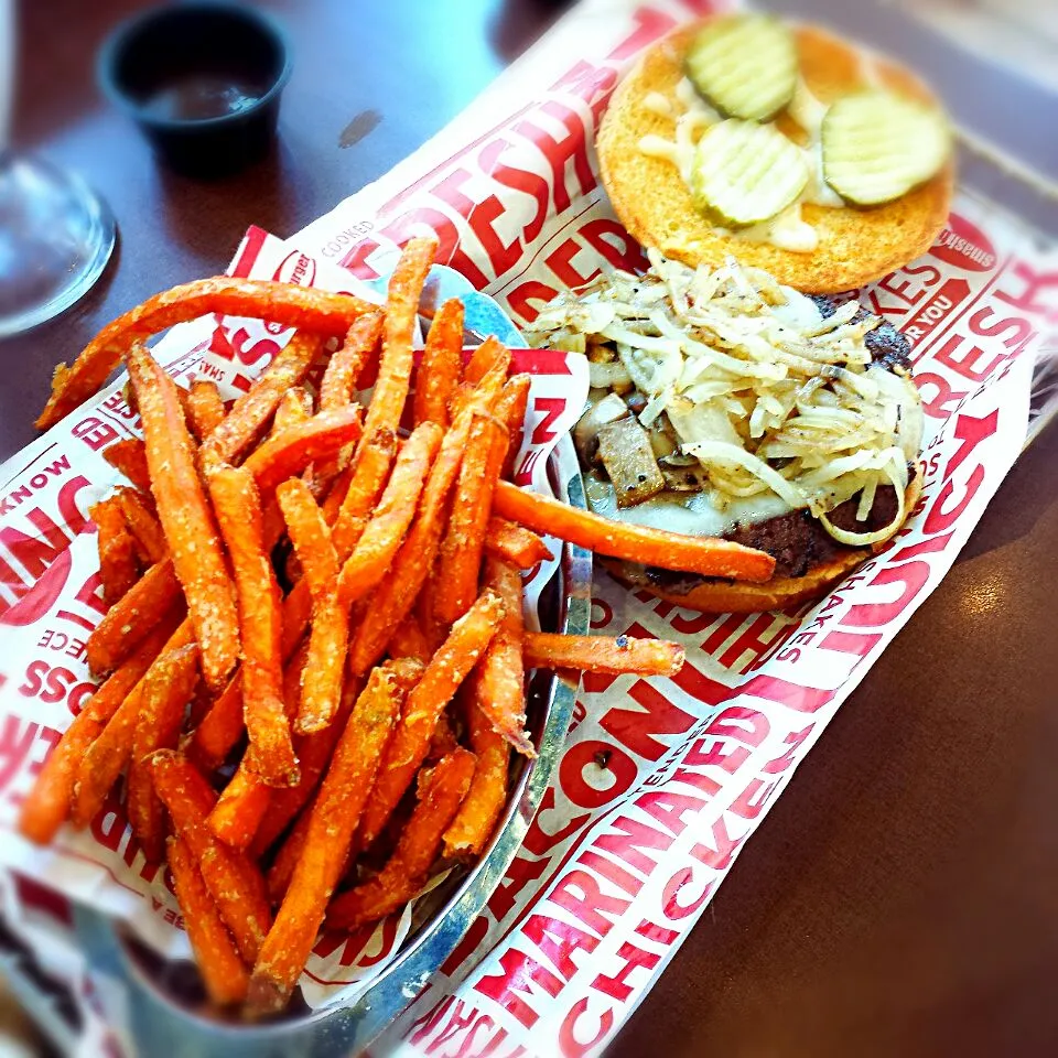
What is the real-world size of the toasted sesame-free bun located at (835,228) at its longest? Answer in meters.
0.118 metres
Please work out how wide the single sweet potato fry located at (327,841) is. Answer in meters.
0.010 metres
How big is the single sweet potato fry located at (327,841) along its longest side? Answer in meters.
0.086 metres
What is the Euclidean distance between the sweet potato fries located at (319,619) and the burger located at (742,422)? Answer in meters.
0.149 metres
